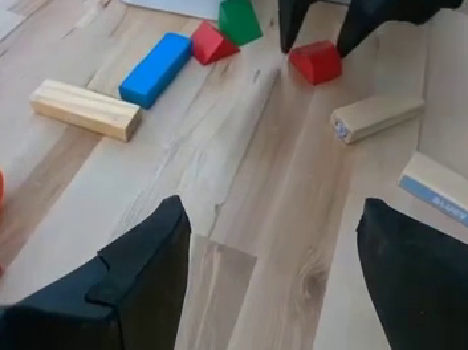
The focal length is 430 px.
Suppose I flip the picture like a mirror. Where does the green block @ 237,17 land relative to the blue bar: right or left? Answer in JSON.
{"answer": "left"}
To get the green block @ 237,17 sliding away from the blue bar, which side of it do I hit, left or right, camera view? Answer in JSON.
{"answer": "left"}
